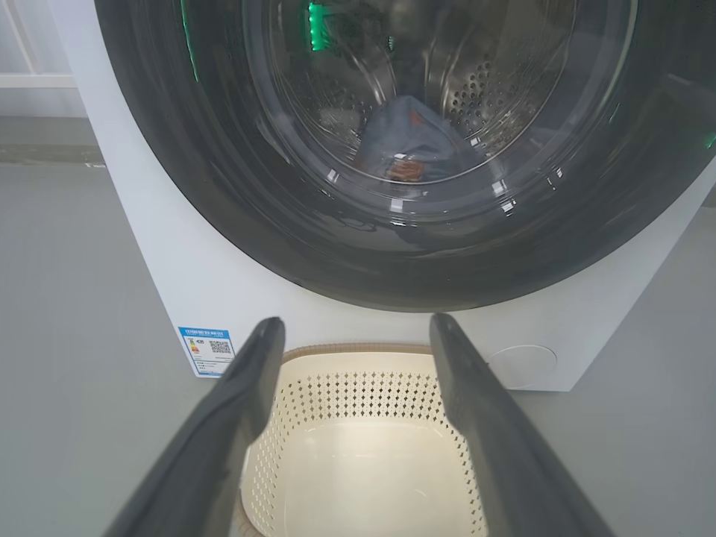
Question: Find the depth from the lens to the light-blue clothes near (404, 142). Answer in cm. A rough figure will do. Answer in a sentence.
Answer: The light-blue clothes near (404, 142) lies at roughly 44 centimetres from the camera.

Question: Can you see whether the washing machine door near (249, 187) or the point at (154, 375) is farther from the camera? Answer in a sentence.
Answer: Measured from the camera, the farther of the washing machine door near (249, 187) and the point at (154, 375) is the point at (154, 375).

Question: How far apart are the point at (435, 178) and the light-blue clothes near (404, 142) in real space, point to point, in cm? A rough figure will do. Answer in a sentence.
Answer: The segment joining the point at (435, 178) and the light-blue clothes near (404, 142) has a length of 6 centimetres.

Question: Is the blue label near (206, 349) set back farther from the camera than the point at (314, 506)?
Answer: Yes

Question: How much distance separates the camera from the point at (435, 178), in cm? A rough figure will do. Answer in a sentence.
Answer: The point at (435, 178) appears at a camera distance of 41 centimetres.

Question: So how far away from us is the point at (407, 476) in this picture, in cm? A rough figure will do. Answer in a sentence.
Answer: The range from the camera to the point at (407, 476) is 47 centimetres.

